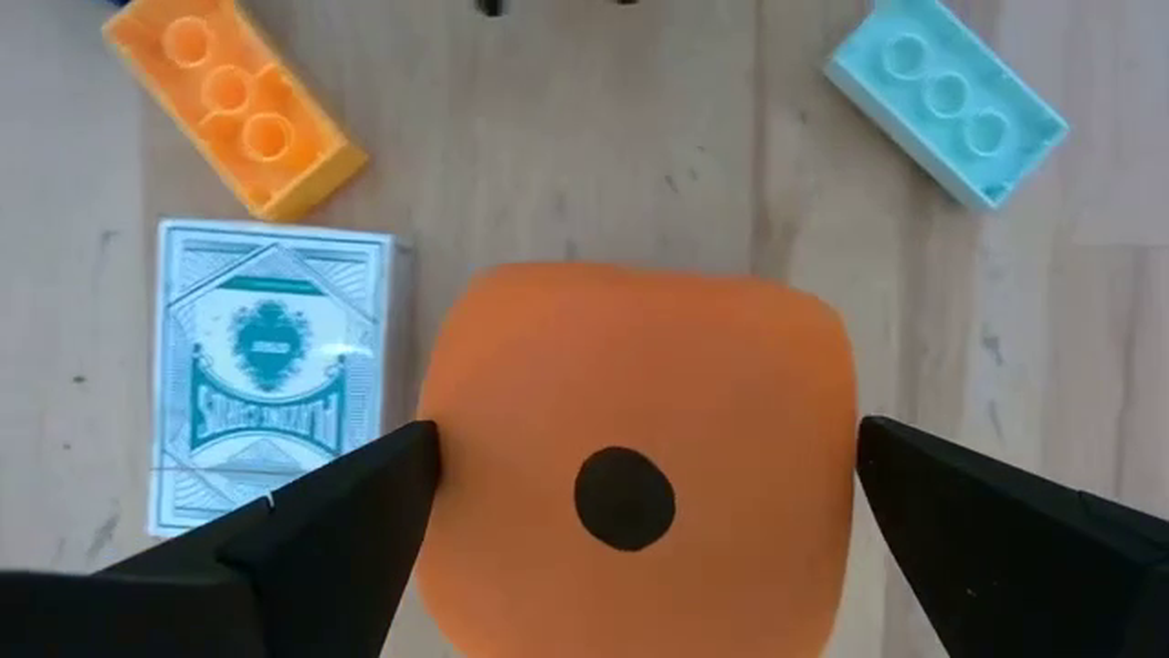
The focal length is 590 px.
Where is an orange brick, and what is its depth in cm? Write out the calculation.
Pixel: (232, 105)
Opposite edges: (186, 136), (279, 57)
Apparent size = sqrt((279 - 186)^2 + (136 - 57)^2) = 122 px
Actual size ≈ 3.2 cm
Depth = focal length * actual size / apparent size = 590 * 3.2 / 122 = 15.5 cm
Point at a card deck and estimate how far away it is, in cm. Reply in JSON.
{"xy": [271, 371], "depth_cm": 16.2}
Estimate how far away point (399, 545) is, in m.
0.090
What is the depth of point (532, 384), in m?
0.105
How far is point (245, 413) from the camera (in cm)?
16.3
